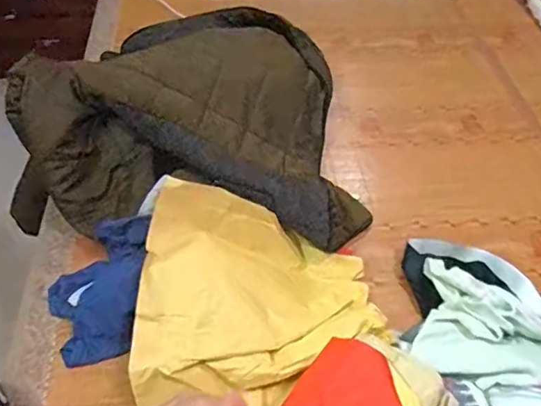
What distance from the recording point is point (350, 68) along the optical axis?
3.679 feet

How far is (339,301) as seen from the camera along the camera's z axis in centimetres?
77.9

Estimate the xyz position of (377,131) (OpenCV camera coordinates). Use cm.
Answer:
(20.1, -13.7, 102.6)

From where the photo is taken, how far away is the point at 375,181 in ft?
3.071

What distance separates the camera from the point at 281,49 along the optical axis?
0.987 meters

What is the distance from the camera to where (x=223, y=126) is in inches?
33.23

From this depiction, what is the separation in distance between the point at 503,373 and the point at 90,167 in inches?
23.45

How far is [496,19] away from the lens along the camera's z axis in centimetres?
128.0

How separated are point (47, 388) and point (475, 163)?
75.7cm

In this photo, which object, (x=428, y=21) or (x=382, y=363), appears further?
(x=428, y=21)

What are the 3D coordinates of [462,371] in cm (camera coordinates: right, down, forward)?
(21.1, 18.5, 62.5)

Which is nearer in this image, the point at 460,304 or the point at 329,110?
the point at 460,304

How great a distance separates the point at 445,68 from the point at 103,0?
807mm

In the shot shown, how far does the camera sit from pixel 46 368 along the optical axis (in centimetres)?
68.7

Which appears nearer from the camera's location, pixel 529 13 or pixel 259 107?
pixel 259 107

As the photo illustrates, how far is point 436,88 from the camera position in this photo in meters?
1.113

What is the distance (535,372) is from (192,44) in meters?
0.711

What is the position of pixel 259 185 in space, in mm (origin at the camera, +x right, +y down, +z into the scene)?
(-17, -26, 798)

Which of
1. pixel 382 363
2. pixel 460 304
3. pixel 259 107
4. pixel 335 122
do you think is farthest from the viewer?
pixel 335 122

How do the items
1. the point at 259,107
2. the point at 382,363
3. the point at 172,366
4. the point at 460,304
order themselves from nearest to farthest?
the point at 382,363 < the point at 172,366 < the point at 460,304 < the point at 259,107

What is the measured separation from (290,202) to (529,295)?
34.6 centimetres

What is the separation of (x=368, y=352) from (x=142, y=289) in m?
0.280

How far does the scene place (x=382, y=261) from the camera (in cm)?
82.5
